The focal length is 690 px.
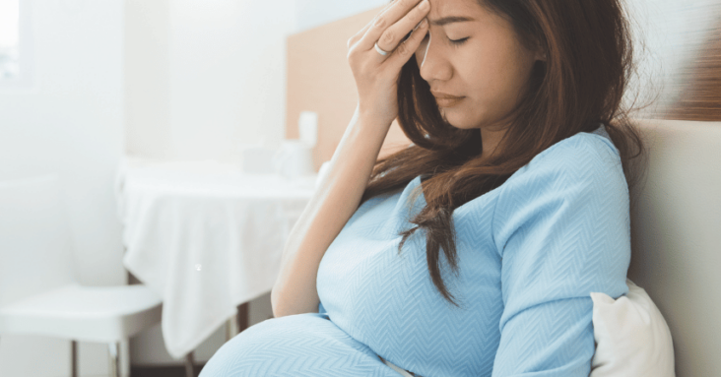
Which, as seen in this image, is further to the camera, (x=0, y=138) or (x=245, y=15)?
(x=245, y=15)

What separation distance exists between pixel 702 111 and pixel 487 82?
0.87 ft

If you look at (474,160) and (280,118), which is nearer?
(474,160)

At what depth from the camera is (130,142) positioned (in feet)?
10.4

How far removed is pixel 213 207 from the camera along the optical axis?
1945mm

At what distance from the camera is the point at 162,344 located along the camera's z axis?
284 centimetres

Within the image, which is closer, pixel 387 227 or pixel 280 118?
pixel 387 227

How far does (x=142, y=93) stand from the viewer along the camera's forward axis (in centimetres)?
316

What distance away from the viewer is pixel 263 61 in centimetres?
336

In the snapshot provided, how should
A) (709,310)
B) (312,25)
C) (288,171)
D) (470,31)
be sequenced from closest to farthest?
(709,310) → (470,31) → (288,171) → (312,25)

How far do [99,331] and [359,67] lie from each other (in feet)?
4.59

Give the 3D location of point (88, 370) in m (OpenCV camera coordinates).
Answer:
(-1.06, 0.71, 2.66)

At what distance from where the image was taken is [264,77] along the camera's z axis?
3.37 m

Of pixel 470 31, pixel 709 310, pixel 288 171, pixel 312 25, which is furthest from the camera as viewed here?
pixel 312 25

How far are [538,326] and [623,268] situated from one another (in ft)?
0.41

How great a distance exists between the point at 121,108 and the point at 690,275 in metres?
2.27

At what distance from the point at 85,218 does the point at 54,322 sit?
1.97ft

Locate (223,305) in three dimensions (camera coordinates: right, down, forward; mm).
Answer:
(-394, 335, 1978)

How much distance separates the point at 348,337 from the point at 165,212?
1.18 meters

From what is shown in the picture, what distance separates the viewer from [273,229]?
6.38 feet

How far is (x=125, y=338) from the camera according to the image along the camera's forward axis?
2.17m

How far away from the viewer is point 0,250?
2.17 metres

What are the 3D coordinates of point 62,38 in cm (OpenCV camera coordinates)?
(-112, -56, 254)
